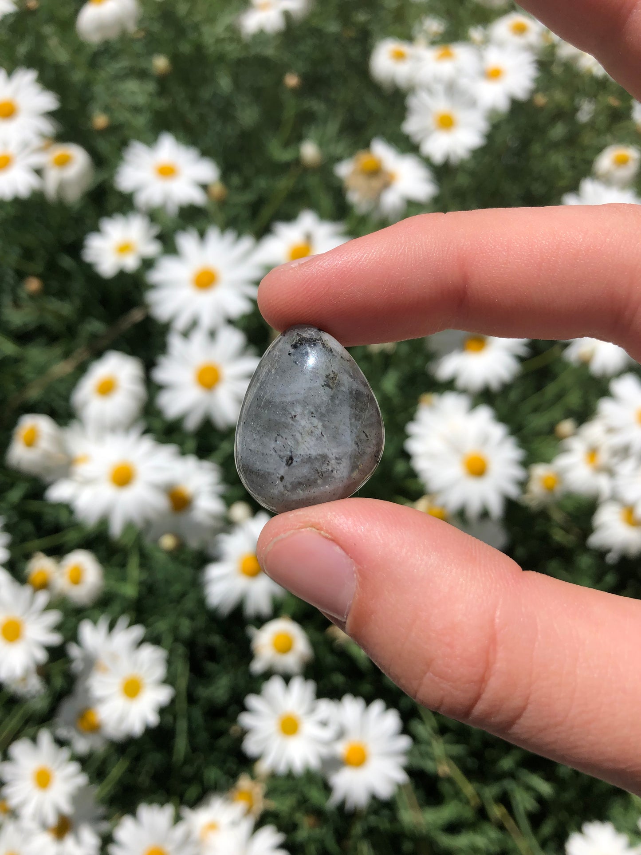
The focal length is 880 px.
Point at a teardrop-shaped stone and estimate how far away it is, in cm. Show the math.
Location: (307, 423)
Edges: (298, 507), (317, 329)
Apparent size = √((317 - 298)² + (507 - 329)²) = 179 px
Physical size ≈ 2.4 cm
Depth = focal length × physical size / apparent size = 880 × 2.4 / 179 = 11.8 cm
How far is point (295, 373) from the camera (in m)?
0.118
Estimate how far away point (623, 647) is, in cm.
11.1
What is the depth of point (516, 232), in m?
0.145
